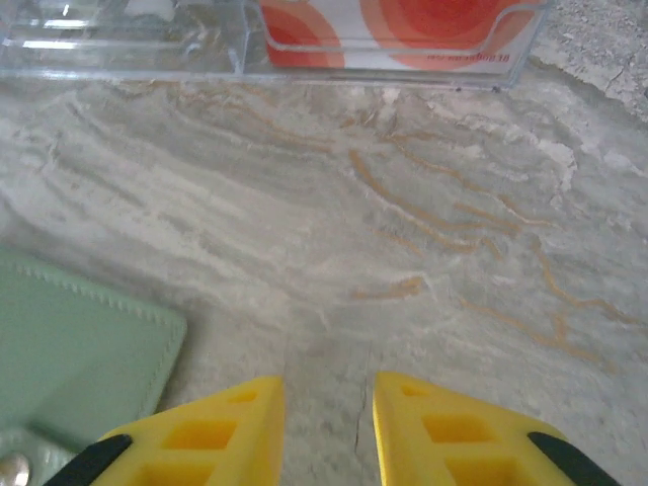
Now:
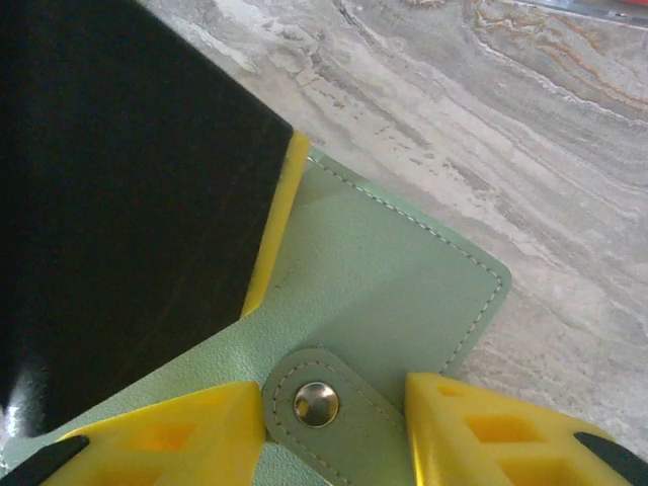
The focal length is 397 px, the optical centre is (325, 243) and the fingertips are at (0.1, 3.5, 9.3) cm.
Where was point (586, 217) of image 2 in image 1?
[271, 237]
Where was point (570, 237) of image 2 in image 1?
[259, 256]
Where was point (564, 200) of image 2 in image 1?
[252, 228]
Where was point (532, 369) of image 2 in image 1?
[237, 370]
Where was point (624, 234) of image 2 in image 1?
[300, 245]
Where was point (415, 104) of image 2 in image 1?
[134, 175]
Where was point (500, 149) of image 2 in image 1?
[201, 197]
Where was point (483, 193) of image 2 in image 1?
[189, 235]
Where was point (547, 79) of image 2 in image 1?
[234, 134]
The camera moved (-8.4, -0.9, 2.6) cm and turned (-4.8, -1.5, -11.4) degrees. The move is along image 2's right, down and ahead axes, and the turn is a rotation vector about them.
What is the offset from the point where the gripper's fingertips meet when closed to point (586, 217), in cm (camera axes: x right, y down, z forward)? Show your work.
Same point in image 1: (271, 237)
Lens distortion: small
Without the rotation = (271, 237) rotated by (4.8, 1.5, 11.4) degrees = (287, 194)
Shift in x = 287 - 586 = -299 px
Pixels from centre = 287 - 325 = -38 px
Depth = (focal length × move right - pixels from centre × move ahead) / shift = (397 × (-8.4) - (-38) × 2.6) / (-299) = (-3334.8 - (-98.8)) / (-299) = -3236 / (-299) = 10.8 cm
Right of the camera = (x - centre x) × depth / focal length = (586 - 325) × 10.8 / 397 = 7.1 cm
Down from the camera = (y - centre y) × depth / focal length = (217 - 243) × 10.8 / 397 = -0.7 cm
From the fingertips = (right, down, depth) - fingertips = (7.1, -0.7, 10.8) - (0.1, 3.5, 9.3) = (7.0, -4.2, 1.5) cm
Between the fingers? no
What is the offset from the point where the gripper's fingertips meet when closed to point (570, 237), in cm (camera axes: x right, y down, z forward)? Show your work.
Same point in image 1: (259, 256)
Lens distortion: small
Without the rotation = (259, 256) rotated by (4.8, 1.5, 11.4) degrees = (271, 211)
Shift in x = 271 - 570 = -299 px
Pixels from centre = 271 - 325 = -54 px
Depth = (focal length × move right - pixels from centre × move ahead) / shift = (397 × (-8.4) - (-54) × 2.6) / (-299) = (-3334.8 - (-140.4)) / (-299) = -3194.4 / (-299) = 10.7 cm
Right of the camera = (x - centre x) × depth / focal length = (570 - 325) × 10.7 / 397 = 6.6 cm
Down from the camera = (y - centre y) × depth / focal length = (237 - 243) × 10.7 / 397 = -0.2 cm
From the fingertips = (right, down, depth) - fingertips = (6.6, -0.2, 10.7) - (0.1, 3.5, 9.3) = (6.5, -3.7, 1.4) cm
Between the fingers? no
